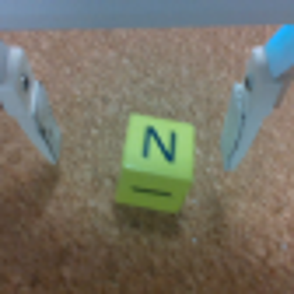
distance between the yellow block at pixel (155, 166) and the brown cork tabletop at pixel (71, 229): 5.5 cm
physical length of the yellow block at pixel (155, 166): 4.7 cm
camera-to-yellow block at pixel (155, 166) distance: 16.6 cm
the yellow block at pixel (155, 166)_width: 3.0 cm
